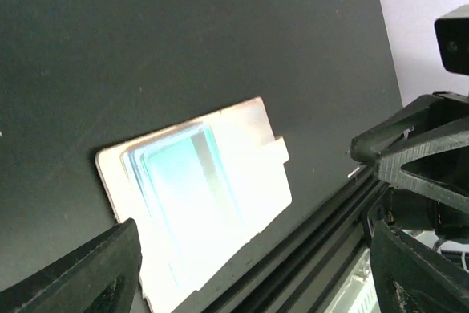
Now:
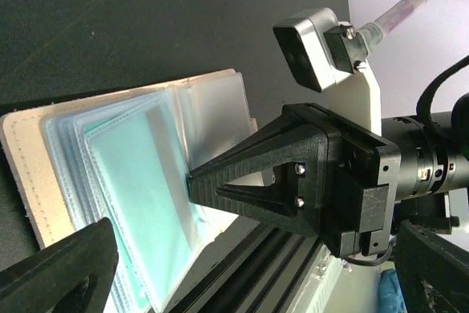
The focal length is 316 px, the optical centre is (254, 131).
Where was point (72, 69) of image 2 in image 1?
[129, 117]
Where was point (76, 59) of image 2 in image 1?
[131, 110]
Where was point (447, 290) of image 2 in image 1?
on the gripper
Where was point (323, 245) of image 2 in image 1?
[366, 249]
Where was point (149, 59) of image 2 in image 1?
[184, 101]
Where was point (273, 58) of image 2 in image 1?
[297, 80]
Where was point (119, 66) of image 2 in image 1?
[161, 110]
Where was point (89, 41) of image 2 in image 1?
[139, 96]
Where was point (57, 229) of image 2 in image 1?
hidden
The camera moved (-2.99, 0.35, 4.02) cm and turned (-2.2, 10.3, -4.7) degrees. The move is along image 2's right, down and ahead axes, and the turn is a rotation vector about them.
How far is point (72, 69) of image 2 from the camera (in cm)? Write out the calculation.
In image 1: (129, 117)
Lens distortion: small
Corrected for the turn = (129, 117) rotated by (2.2, -10.3, 4.7) degrees = (59, 89)
Parallax in y = 89 − 69 = 20 px
Pixels from centre = 89 − 131 = -42 px
Depth = (focal length × move down − pixels from centre × move ahead) ÷ parallax = (316 × 0.35 − (-42) × 4.02) ÷ 20 = (110.6 − (-168.84)) ÷ 20 = 279.44 ÷ 20 = 14.0 cm
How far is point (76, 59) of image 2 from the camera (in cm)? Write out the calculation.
In image 1: (131, 110)
Lens distortion: small
Corrected for the turn = (131, 110) rotated by (2.2, -10.3, 4.7) degrees = (62, 82)
Parallax in y = 82 − 59 = 23 px
Pixels from centre = 82 − 131 = -49 px
Depth = (focal length × move down − pixels from centre × move ahead) ÷ parallax = (316 × 0.35 − (-49) × 4.02) ÷ 23 = (110.6 − (-196.98)) ÷ 23 = 307.58 ÷ 23 = 13.4 cm
